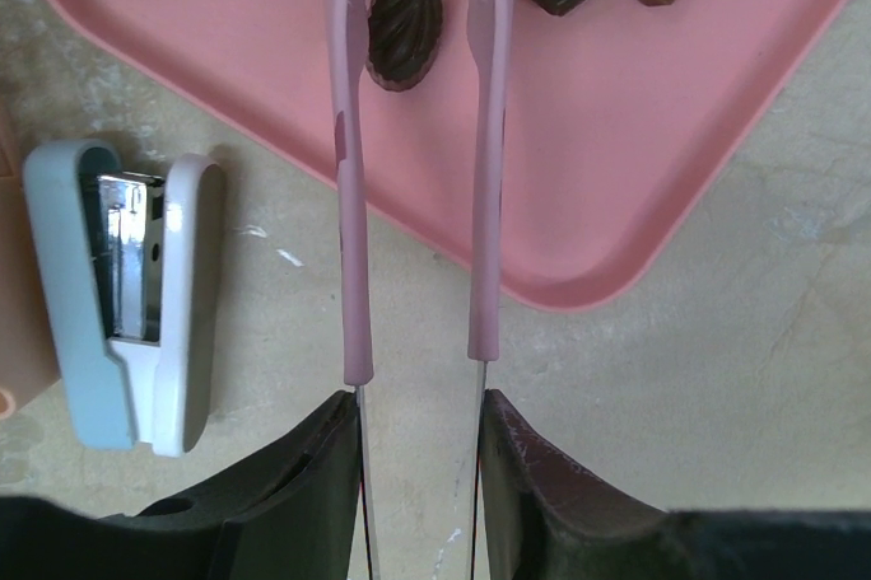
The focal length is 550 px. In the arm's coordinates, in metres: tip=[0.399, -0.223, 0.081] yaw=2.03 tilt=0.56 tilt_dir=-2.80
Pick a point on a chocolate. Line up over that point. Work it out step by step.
Chocolate: at (403, 71)
Going straight down, the gripper lands at: (416, 329)
Error right in the image ≈ -0.004 m
Error up in the image ≈ 0.089 m
Image right, in the arm's axes = (cos(yaw), sin(yaw)) = (cos(2.03), sin(2.03)) = (-0.443, 0.896)
Image up, in the arm's axes = (-sin(yaw), cos(yaw)) = (-0.896, -0.443)
Move = error right × image right + error up × image up = -0.004 × (-0.443, 0.896) + 0.089 × (-0.896, -0.443) = (-0.078, -0.043) m
Goal = tip + move = (0.399, -0.223) + (-0.078, -0.043) = (0.321, -0.266) m
Length of the move = √((-0.078)² + (-0.043)²) = 0.089 m
Lined up to begin with (within 0.02 m)? 0.089 ≥ 0.02, so no
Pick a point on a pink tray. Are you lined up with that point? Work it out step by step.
Pink tray: at (646, 84)
Going straight down, the gripper lands at: (416, 329)
Error right in the image ≈ 0.079 m
Error up in the image ≈ 0.089 m
Image right, in the arm's axes = (cos(yaw), sin(yaw)) = (cos(2.03), sin(2.03)) = (-0.443, 0.896)
Image up, in the arm's axes = (-sin(yaw), cos(yaw)) = (-0.896, -0.443)
Move = error right × image right + error up × image up = 0.079 × (-0.443, 0.896) + 0.089 × (-0.896, -0.443) = (-0.115, 0.031) m
Goal = tip + move = (0.399, -0.223) + (-0.115, 0.031) = (0.284, -0.192) m
Length of the move = √((-0.115)² + 0.031²) = 0.119 m
Lined up (within 0.02 m)? 0.119 ≥ 0.02, so no
